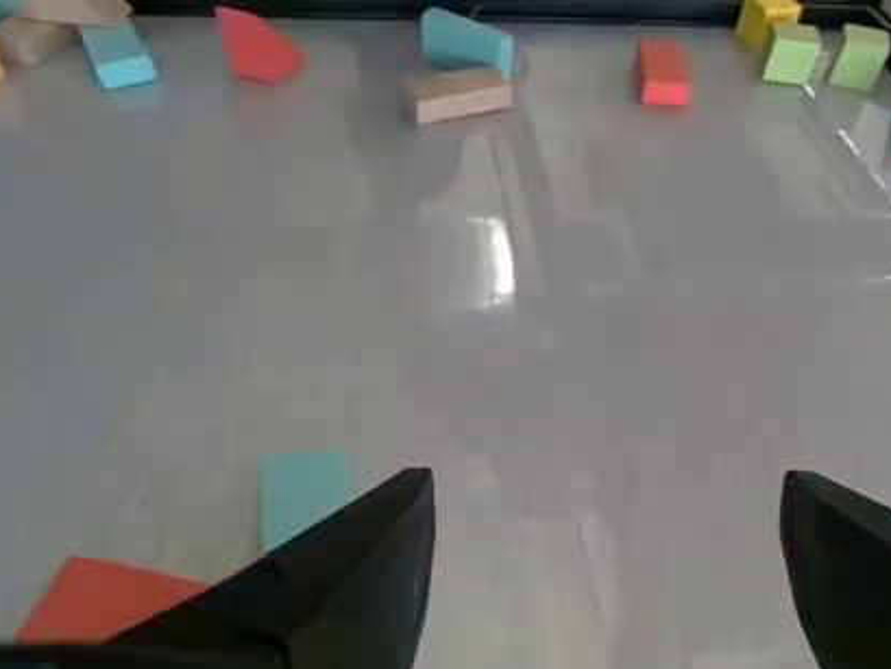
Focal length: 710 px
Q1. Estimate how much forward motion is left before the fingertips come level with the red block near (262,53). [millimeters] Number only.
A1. 377

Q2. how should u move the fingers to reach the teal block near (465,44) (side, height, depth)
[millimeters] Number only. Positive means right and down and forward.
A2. (-55, -102, +400)

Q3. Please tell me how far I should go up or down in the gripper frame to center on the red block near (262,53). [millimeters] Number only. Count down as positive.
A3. -96

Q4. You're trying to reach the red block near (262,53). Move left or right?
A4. left

